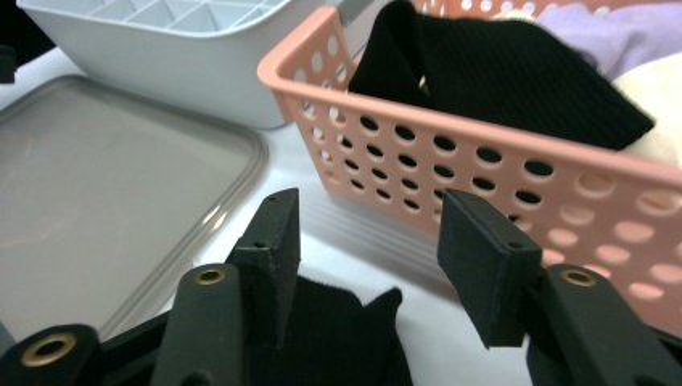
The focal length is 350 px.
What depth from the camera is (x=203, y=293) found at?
62 mm

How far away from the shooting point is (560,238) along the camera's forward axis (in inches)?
4.87

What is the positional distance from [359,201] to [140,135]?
200 millimetres

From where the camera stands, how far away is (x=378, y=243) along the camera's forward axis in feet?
0.60

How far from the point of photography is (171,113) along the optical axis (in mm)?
292

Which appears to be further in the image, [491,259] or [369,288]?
[369,288]

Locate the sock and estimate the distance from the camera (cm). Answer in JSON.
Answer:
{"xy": [338, 330], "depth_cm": 15.5}

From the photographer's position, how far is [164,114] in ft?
0.96

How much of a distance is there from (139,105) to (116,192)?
0.10 metres

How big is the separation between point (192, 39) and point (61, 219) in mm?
154

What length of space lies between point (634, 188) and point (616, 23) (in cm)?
15.2

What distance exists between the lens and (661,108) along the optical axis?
0.559 feet

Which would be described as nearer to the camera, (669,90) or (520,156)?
(520,156)

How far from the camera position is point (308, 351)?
0.15 meters

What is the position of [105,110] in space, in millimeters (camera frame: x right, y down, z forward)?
(-214, -77, 316)

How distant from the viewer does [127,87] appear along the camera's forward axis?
12.56 inches

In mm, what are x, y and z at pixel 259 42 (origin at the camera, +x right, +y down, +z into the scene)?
(-46, -87, 199)

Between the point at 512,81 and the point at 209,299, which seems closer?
the point at 209,299
